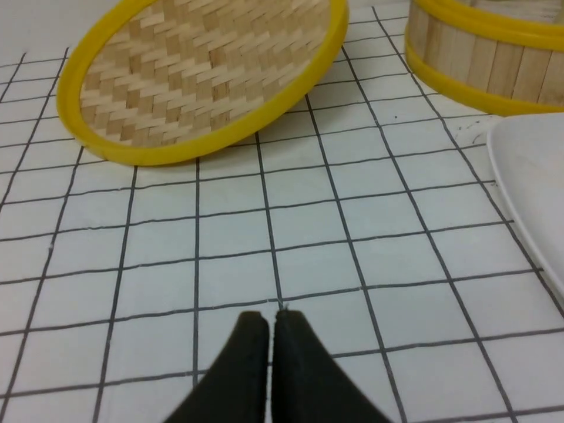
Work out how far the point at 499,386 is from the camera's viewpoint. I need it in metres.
Around 0.253 metres.
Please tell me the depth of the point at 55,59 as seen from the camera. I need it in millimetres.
559 millimetres or so.
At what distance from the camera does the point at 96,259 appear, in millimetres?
Estimated at 332 millimetres.
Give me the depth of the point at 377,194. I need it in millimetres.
363 millimetres or so.
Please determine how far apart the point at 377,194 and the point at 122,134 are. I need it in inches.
Close to 8.3 inches.
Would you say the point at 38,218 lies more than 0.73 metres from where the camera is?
no
